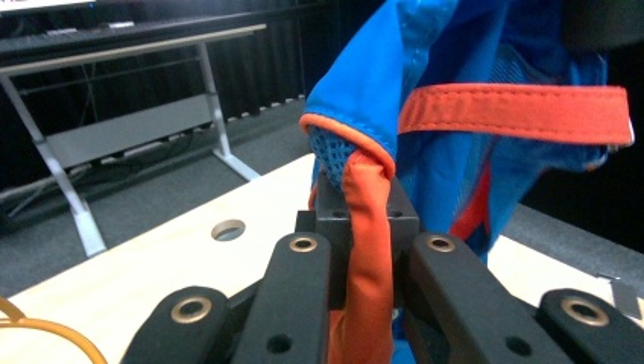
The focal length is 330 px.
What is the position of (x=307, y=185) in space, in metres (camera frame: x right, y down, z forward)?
(-0.025, 0.006, 0.565)

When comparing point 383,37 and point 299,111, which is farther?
point 299,111

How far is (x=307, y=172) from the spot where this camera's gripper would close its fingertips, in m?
0.49

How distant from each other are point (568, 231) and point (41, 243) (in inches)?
85.82

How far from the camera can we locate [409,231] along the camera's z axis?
0.274ft

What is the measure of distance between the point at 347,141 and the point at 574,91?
0.286 feet

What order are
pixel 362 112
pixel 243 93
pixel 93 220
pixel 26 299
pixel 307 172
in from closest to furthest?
pixel 362 112 → pixel 26 299 → pixel 307 172 → pixel 93 220 → pixel 243 93

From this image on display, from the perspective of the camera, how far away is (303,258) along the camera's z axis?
0.07m

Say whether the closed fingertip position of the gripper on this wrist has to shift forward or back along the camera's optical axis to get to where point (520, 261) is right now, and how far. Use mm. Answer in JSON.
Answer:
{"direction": "forward", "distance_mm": 287}

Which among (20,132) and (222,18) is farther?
(20,132)

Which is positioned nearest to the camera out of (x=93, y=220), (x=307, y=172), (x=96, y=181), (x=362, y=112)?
(x=362, y=112)

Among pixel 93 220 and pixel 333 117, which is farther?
pixel 93 220

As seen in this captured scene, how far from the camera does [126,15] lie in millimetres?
1483

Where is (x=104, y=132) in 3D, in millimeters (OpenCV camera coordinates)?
(-983, -225, 1475)

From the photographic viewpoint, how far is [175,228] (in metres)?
0.49

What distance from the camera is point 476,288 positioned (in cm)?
6.1

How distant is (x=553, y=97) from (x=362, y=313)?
0.10 metres

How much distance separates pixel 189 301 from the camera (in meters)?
0.06

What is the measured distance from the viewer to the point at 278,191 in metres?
0.55

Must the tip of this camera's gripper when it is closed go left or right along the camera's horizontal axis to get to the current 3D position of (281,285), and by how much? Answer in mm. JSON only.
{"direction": "left", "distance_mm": 17}

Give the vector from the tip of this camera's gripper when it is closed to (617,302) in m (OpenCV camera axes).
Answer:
(0.301, 0.119, 0.231)

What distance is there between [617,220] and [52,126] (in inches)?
93.63

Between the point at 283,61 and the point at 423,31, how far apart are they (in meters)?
2.49

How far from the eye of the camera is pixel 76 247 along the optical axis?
53.28 inches

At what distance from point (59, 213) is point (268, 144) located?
110.1 cm

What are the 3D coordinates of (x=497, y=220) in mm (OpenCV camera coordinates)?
(85, 19, 160)

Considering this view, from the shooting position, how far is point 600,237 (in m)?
1.26
